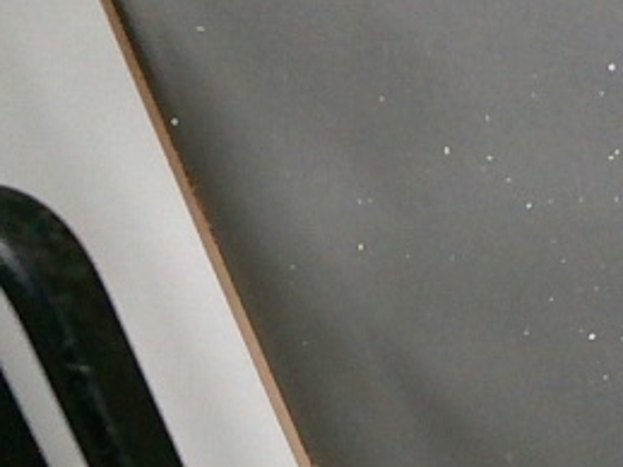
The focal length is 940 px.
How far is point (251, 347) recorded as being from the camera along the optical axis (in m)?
0.31

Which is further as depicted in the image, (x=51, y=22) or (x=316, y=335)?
(x=316, y=335)

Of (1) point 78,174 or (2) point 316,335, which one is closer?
(1) point 78,174

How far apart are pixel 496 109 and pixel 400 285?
6.5cm

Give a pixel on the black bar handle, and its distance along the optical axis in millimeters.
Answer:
(66, 345), 134 millimeters

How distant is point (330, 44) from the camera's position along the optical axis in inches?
11.03

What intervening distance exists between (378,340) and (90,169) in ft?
0.34

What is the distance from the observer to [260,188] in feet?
0.99

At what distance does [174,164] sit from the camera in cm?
29.7

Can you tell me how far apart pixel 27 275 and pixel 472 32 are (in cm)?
16.8

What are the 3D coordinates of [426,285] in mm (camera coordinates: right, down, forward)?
(37, 16, 293)

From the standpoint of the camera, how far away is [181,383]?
0.27 meters

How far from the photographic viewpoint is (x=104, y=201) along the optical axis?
0.856 ft

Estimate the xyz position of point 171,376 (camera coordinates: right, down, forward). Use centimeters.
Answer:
(-3.7, 3.9, 26.6)

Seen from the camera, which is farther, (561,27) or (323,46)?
(323,46)

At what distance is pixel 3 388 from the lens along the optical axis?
172 mm

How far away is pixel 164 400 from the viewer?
0.26 m

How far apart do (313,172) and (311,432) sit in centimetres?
9.1
